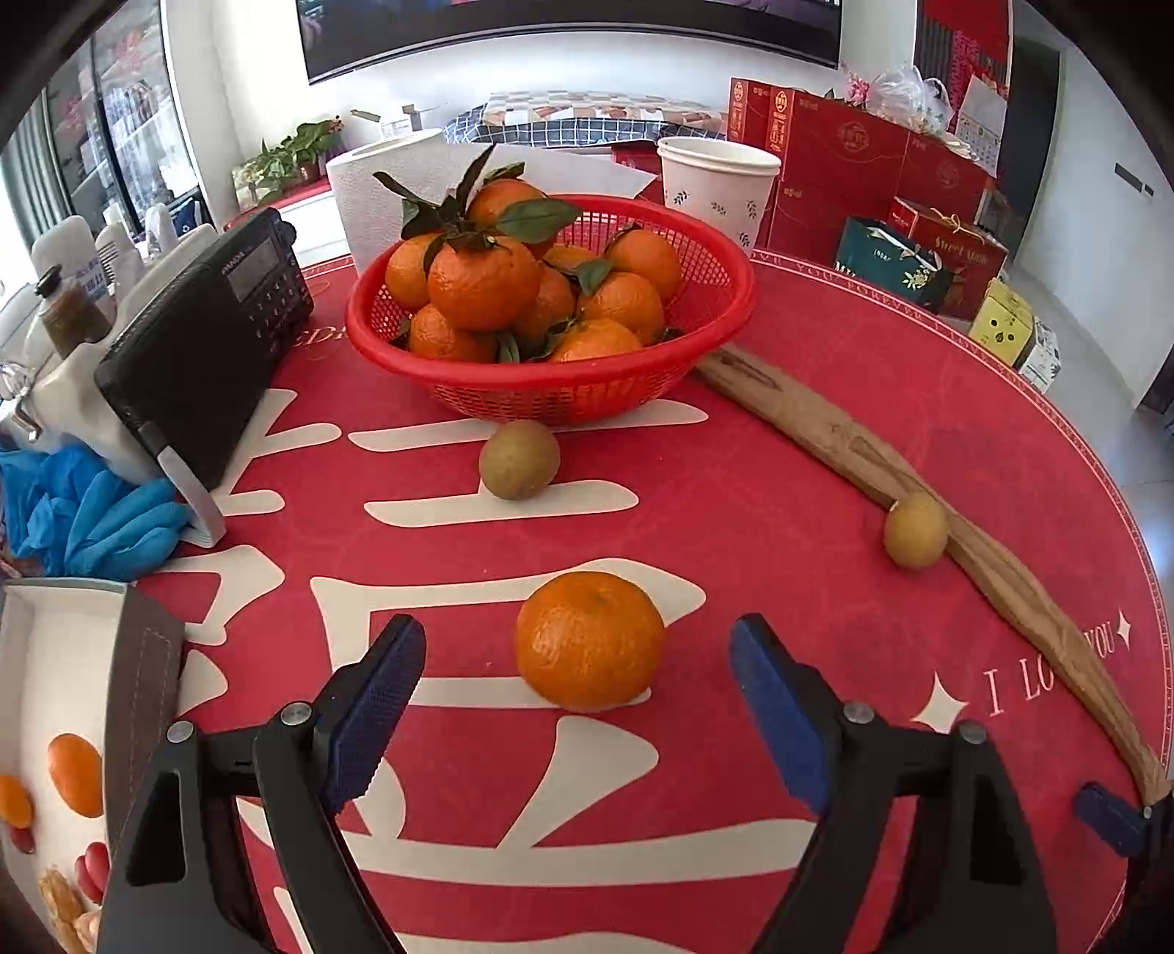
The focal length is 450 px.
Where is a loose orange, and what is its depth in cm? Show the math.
Location: (589, 641)
Endpoints: (516, 624), (660, 658)
Span in the image = √((660 − 516)² + (658 − 624)²) = 148 px
Actual span ≈ 3.5 cm
Distance from the camera = focal length × actual span ÷ span in the image = 450 × 3.5 ÷ 148 = 10.6 cm
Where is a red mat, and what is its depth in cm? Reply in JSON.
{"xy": [734, 529], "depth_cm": 14.9}
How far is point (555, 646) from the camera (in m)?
0.10
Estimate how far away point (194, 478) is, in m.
0.12
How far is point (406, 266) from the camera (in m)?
0.16
